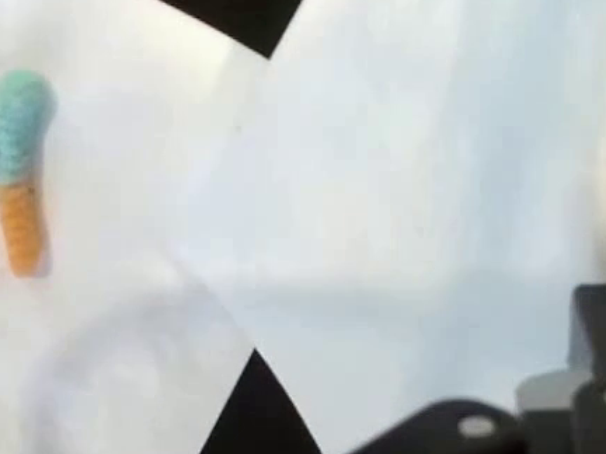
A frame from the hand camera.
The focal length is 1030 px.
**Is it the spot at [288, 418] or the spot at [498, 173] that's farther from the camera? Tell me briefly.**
The spot at [288, 418], I'd say.

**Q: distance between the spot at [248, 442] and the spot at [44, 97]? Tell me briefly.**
roughly 0.116 m

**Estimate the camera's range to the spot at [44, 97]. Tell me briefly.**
About 0.284 m from the camera.

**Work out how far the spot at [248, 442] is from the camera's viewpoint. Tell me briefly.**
0.314 m.

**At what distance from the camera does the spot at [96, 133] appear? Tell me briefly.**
Approximately 0.287 m.

